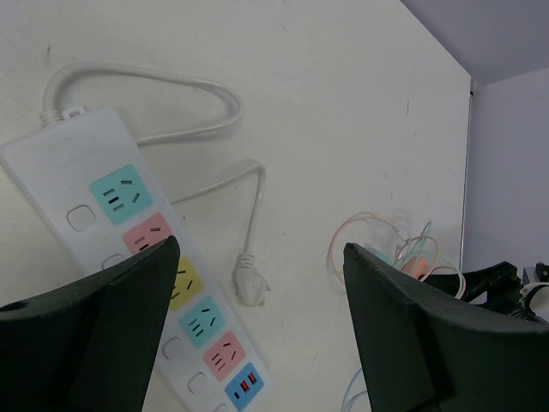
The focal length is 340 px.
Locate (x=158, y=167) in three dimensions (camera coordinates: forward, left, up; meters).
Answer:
(0.295, 0.101, 0.036)

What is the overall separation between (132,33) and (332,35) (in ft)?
0.87

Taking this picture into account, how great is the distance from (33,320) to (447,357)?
0.08 metres

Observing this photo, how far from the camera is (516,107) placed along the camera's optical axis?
715 mm

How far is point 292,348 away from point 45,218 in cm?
29.4

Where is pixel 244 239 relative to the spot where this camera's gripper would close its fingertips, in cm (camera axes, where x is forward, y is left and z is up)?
(20.2, 2.5, -1.4)

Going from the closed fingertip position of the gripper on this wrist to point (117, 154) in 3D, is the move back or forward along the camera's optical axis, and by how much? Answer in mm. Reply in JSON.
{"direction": "forward", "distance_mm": 90}

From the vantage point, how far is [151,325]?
118 mm

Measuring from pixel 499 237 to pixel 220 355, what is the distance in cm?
66.8

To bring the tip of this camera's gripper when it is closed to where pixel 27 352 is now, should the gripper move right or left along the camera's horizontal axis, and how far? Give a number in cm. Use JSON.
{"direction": "left", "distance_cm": 3.8}

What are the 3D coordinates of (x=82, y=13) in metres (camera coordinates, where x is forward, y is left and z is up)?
(0.258, 0.148, 0.151)

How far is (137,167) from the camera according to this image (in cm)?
24.8

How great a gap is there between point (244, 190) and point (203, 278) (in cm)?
10.6

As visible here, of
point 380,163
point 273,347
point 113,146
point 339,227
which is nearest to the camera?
point 113,146

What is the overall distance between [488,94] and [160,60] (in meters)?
0.77

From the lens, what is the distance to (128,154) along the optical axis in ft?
0.80

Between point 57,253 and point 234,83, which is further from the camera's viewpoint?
point 234,83

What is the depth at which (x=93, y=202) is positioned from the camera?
0.23 metres

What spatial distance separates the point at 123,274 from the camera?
3.95 inches

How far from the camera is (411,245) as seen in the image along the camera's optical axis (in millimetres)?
563

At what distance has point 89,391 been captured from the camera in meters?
0.08

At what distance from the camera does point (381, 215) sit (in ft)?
1.66

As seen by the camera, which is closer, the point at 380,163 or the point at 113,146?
the point at 113,146

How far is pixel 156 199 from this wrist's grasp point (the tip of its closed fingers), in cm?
14.0

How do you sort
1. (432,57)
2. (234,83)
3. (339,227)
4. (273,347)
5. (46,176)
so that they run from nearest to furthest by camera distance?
(46,176) → (234,83) → (273,347) → (339,227) → (432,57)

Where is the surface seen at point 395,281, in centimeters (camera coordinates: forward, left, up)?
(9.7, -3.5, -2.1)

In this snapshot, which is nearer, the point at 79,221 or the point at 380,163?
the point at 79,221
